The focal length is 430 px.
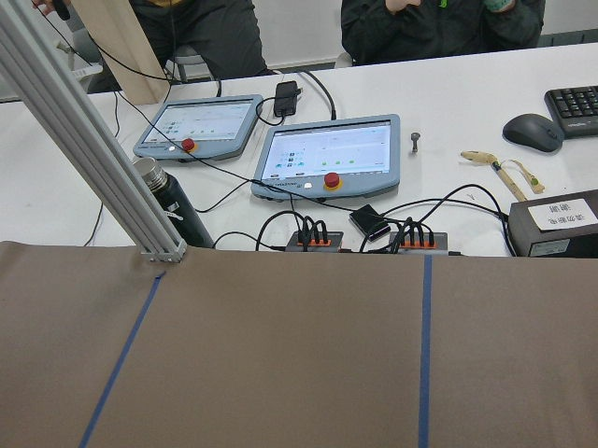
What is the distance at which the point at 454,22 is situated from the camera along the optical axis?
1.18 metres

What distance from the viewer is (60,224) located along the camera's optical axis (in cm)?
98.6

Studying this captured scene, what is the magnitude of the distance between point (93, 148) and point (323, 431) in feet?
1.38

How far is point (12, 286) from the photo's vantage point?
2.406 feet

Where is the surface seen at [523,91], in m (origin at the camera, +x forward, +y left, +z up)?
(0.927, -0.480, 0.281)

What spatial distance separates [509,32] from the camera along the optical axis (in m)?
1.13

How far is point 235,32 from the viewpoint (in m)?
1.37

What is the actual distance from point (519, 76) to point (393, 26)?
39.8cm

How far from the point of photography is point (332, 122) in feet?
3.13

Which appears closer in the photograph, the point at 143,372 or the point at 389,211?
the point at 143,372

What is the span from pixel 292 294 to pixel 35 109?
38.3 centimetres

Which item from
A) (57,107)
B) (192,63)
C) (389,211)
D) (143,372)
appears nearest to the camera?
(57,107)

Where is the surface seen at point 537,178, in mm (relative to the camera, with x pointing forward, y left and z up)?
(765, -421, 78)

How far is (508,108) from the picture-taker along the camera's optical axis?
90.2 centimetres

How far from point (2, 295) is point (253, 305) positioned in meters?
0.45

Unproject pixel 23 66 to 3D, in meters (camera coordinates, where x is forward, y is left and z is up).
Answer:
(0.439, 0.282, 0.159)

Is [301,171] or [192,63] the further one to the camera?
[192,63]

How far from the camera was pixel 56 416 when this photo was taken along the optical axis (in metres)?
0.56

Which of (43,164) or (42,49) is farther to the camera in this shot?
(43,164)

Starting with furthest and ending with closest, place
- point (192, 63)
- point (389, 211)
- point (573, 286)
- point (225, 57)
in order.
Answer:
point (192, 63) > point (225, 57) > point (389, 211) > point (573, 286)

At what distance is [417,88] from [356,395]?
2.524ft

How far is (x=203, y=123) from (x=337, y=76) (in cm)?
37.1

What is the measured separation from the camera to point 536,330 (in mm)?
491
